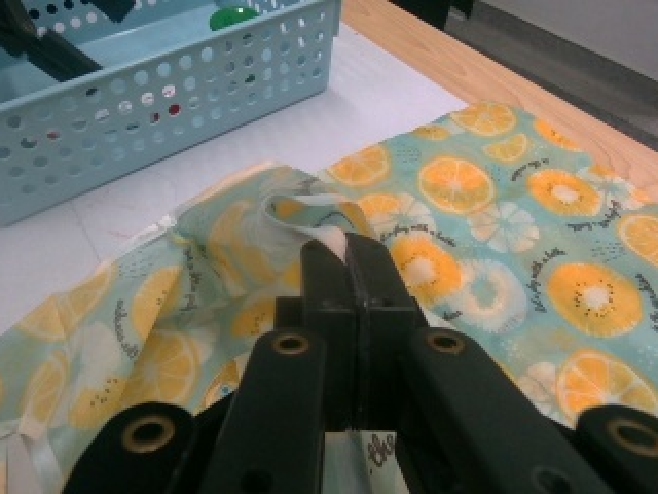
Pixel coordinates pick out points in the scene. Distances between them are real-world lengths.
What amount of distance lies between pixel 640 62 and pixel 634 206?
1431 millimetres

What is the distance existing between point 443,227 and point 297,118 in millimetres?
147

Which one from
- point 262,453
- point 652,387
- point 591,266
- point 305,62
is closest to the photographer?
point 262,453

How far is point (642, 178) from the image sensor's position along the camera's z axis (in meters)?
0.350

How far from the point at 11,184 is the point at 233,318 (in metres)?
0.165

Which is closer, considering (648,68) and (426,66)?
(426,66)

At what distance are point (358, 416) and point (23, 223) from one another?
0.289 meters

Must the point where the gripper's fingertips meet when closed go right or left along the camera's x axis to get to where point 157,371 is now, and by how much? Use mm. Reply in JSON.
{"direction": "left", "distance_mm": 86}

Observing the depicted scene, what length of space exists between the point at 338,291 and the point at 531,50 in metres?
1.813

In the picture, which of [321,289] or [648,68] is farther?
[648,68]

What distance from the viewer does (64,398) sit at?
17.7 centimetres

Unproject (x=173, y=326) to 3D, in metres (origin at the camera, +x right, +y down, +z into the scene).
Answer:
(-0.080, 0.041, 0.226)

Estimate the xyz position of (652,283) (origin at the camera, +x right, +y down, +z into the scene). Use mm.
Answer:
(180, 20, 260)

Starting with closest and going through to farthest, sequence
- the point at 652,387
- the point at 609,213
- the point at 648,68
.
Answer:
the point at 652,387
the point at 609,213
the point at 648,68

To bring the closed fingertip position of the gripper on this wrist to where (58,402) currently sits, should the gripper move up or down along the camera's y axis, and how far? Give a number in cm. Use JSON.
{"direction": "down", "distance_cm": 5.7}

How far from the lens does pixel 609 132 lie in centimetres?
38.2

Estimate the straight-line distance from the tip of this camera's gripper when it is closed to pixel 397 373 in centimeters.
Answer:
3.7

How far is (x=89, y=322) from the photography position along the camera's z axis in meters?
0.191

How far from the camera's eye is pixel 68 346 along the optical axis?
19.4 centimetres

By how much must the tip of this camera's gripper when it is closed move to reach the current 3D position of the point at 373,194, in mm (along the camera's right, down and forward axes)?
(27, -43, 185)

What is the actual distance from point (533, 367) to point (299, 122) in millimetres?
234

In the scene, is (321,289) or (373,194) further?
(373,194)

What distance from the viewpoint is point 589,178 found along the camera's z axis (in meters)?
0.312

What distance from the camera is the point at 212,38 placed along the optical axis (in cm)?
27.0

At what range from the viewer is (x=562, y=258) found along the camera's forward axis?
27.1 centimetres

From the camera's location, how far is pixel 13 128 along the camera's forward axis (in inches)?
9.19

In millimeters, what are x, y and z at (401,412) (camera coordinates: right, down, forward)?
(13, 29, 80)
